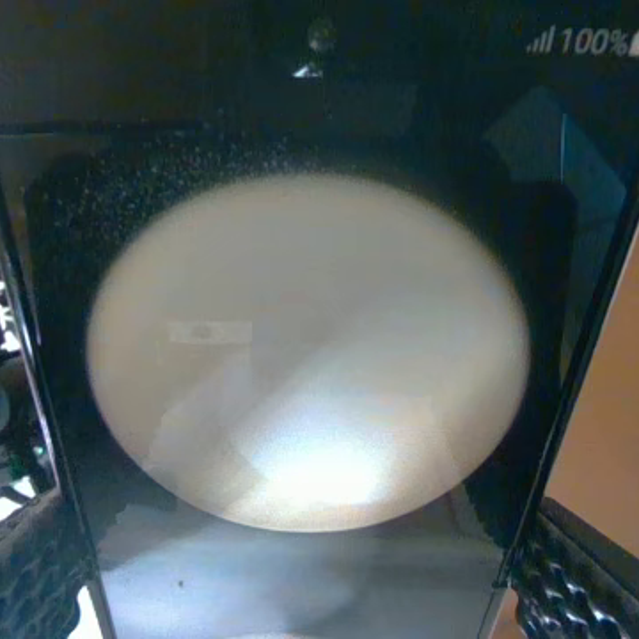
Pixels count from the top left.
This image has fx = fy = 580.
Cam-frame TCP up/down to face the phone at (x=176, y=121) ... Up
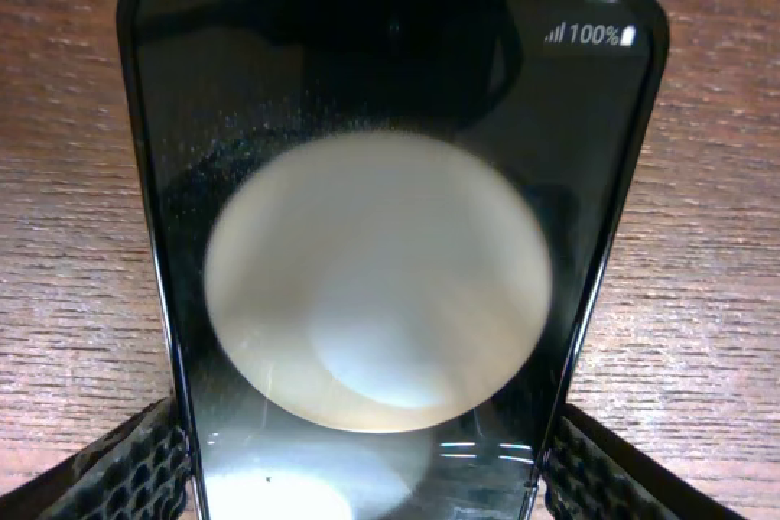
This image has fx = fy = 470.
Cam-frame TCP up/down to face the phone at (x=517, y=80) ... Up
